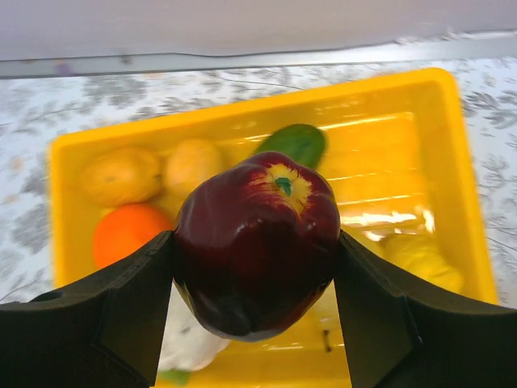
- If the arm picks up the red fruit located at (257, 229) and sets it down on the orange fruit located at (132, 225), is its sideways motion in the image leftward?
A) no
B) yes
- B) yes
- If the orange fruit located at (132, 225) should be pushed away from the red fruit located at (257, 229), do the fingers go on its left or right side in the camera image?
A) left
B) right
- B) right
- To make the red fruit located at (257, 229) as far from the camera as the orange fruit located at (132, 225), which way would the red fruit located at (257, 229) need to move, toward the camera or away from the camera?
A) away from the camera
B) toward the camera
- A) away from the camera
